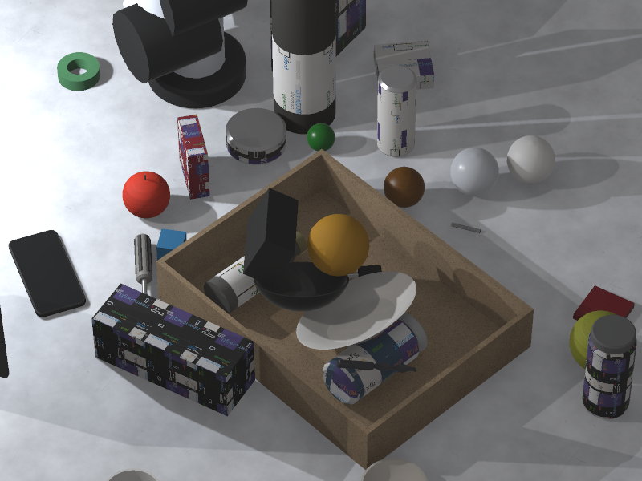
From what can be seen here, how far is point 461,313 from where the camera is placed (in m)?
3.723

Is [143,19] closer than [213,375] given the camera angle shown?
No

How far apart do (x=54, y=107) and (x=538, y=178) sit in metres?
0.699

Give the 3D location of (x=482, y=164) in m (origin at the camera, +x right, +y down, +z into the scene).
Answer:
(0.221, -0.103, 3.825)

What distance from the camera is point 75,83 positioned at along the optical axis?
13.128 ft

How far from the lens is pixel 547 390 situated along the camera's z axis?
363.8 cm

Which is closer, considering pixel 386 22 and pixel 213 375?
pixel 213 375

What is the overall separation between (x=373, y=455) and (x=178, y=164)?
59.4 centimetres

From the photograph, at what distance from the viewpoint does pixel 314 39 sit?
382.0 centimetres

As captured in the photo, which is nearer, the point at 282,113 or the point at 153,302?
the point at 153,302

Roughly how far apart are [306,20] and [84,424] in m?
0.634

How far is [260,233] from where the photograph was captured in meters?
3.657

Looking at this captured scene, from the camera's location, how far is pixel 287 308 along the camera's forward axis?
364.7 centimetres

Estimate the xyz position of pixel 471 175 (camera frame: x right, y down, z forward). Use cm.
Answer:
(20.5, -8.8, 382.4)

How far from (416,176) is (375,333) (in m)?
0.333

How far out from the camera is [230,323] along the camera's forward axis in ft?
11.877

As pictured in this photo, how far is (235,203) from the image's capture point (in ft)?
12.674
